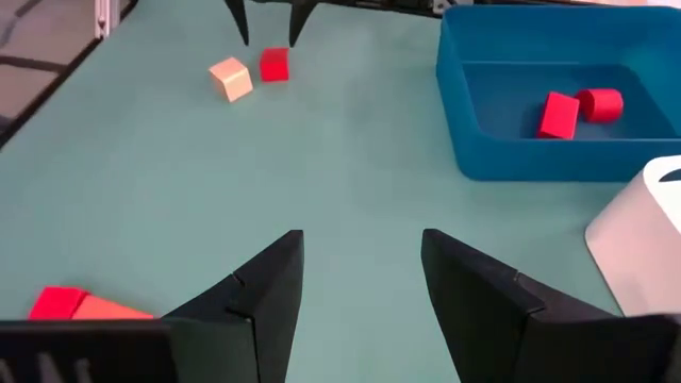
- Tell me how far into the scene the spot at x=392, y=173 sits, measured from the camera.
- About 32.7 centimeters.
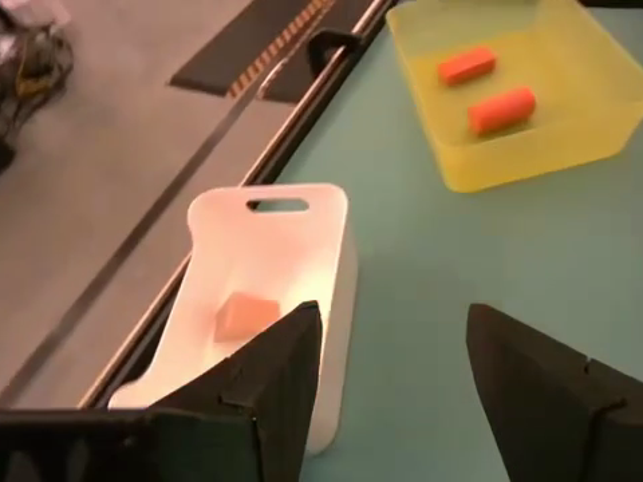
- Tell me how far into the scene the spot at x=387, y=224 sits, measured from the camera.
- About 40.7 centimeters.
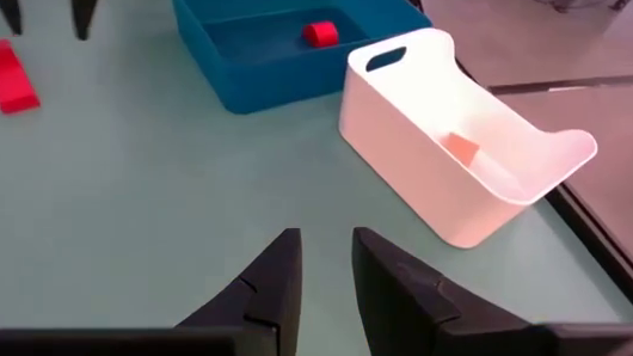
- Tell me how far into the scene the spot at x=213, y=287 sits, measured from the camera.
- About 27.9 centimeters.
